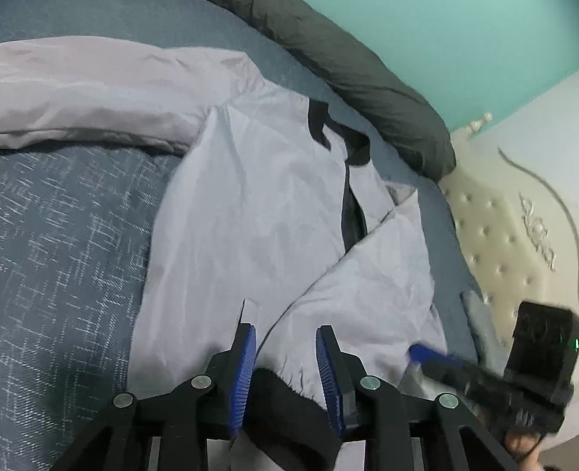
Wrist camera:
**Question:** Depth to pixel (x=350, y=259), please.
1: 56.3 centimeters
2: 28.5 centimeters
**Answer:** 2

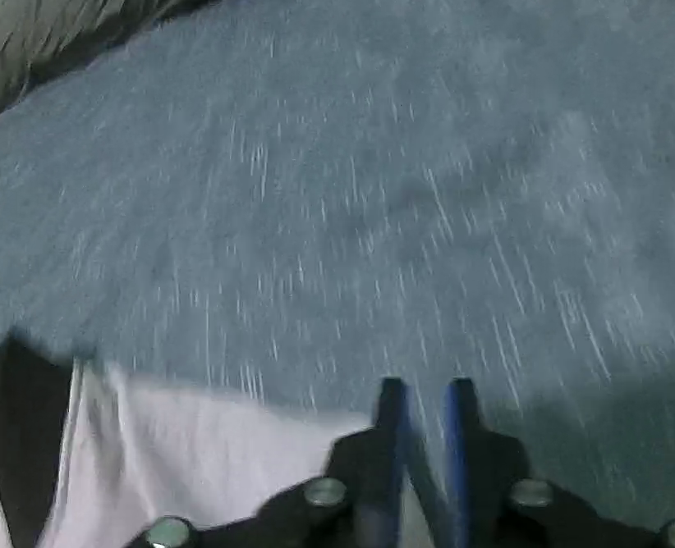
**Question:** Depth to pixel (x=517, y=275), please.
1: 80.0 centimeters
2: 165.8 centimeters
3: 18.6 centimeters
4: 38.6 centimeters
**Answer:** 3

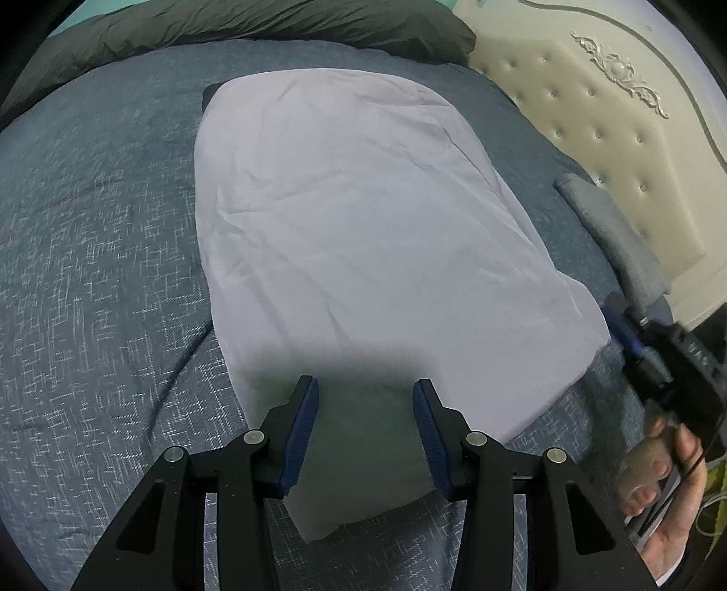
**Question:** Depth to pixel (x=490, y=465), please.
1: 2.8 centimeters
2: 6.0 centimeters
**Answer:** 2

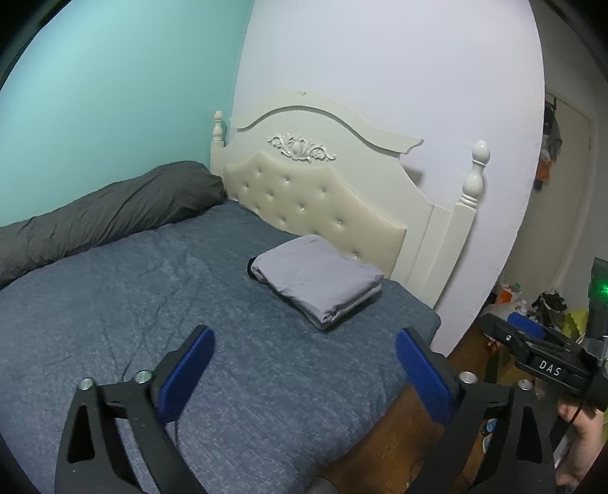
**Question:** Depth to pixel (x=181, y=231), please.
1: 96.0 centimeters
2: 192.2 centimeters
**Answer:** 1

